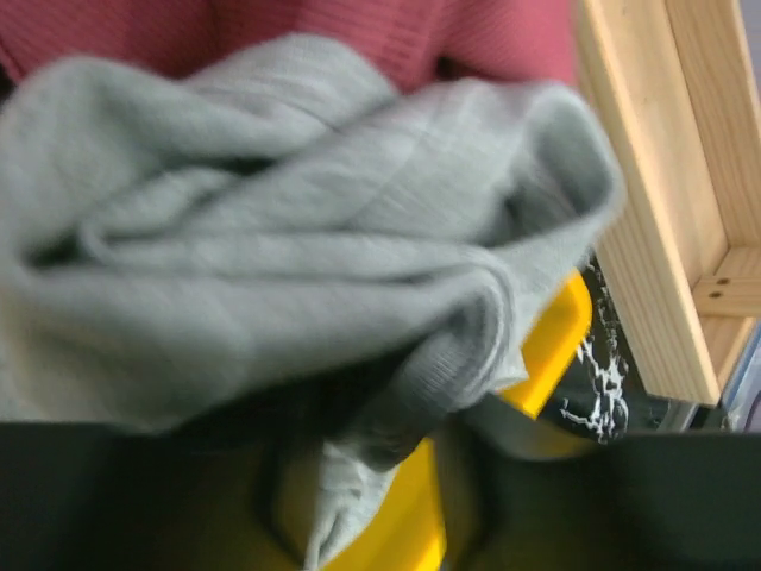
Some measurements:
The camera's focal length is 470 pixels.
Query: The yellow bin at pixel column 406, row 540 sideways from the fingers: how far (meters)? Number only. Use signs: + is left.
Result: -0.012
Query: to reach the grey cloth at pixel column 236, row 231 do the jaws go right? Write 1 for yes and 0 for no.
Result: 0
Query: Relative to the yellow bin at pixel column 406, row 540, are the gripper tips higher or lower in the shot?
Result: higher
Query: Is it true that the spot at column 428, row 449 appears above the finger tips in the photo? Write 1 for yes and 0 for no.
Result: 0
